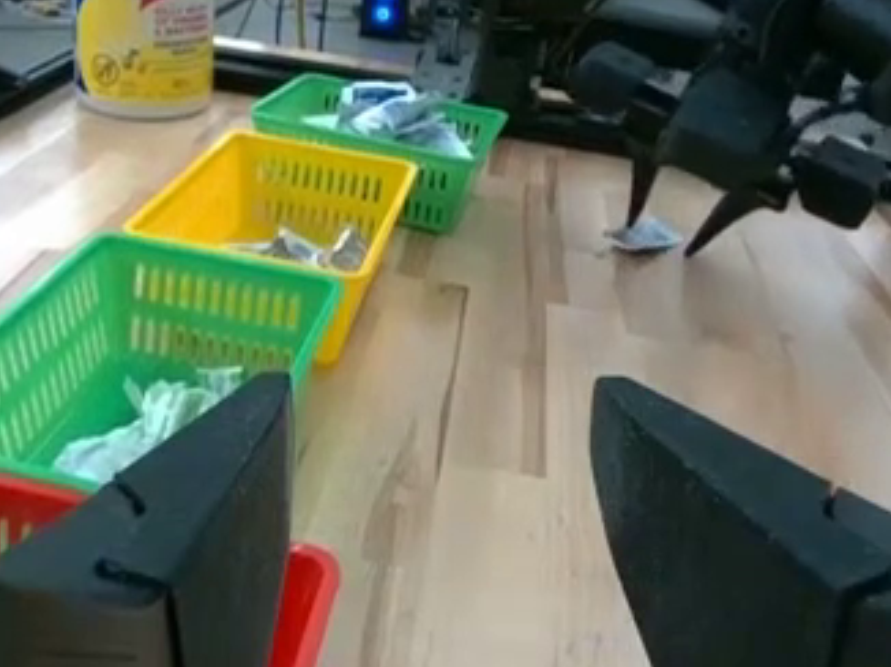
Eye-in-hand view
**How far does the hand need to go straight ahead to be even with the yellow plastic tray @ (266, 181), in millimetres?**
424mm forward.

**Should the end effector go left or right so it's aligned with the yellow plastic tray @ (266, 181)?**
From what I can see, left.

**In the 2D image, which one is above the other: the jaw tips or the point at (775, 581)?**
In the 2D image, the jaw tips are above the point at (775, 581).

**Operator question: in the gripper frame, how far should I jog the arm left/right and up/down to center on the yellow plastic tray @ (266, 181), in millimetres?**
You'd move 73mm left and 84mm down.

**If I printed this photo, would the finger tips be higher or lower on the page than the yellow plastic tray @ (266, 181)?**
In the photo, the finger tips appear lower than the yellow plastic tray @ (266, 181).

